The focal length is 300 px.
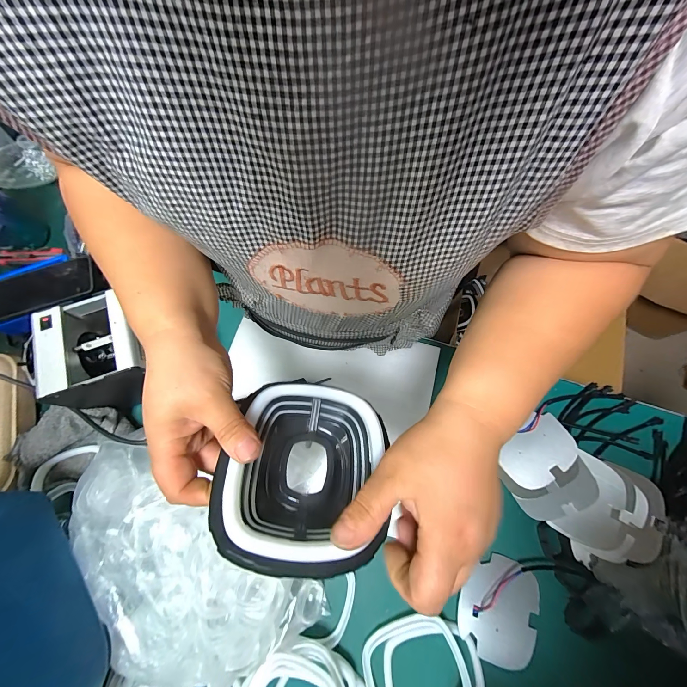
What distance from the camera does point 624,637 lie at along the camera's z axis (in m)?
0.405

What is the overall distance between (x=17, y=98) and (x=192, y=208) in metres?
0.083

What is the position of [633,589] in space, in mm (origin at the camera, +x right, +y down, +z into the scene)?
(405, 343, 421)

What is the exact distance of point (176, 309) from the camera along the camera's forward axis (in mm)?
233

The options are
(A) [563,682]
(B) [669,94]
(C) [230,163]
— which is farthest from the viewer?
(A) [563,682]

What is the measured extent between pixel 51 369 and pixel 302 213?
409mm

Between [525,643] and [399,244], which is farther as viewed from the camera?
[525,643]

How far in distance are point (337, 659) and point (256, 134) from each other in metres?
0.578

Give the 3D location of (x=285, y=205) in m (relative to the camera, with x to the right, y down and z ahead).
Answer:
(-0.037, -0.087, 0.190)

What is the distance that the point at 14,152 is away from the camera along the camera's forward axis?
2.160 ft

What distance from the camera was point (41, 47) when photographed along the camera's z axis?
135 mm

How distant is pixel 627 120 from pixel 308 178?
0.152 metres

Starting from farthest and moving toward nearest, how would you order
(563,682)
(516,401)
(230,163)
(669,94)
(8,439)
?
(8,439), (563,682), (516,401), (230,163), (669,94)

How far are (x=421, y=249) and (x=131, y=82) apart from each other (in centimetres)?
17.8

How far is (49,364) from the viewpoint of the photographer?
1.260 ft

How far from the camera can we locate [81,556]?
0.320m

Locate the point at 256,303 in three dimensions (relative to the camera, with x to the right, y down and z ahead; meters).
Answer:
(-0.095, -0.044, 0.330)

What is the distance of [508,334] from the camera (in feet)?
0.803

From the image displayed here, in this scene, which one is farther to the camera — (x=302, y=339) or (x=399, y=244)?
(x=302, y=339)

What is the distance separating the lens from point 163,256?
24.4cm

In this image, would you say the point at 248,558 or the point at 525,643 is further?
the point at 525,643

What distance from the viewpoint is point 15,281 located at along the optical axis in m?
0.513

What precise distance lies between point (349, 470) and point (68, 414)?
47.0cm
